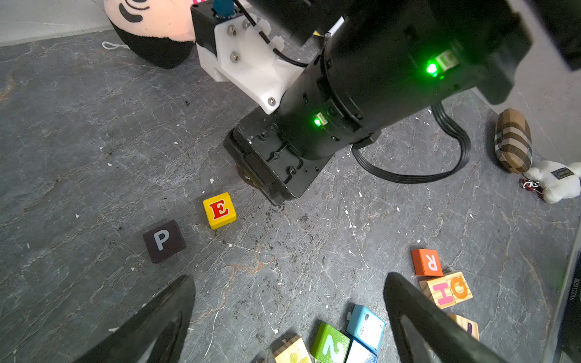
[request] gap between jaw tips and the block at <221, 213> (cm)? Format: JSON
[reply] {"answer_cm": 14.9}
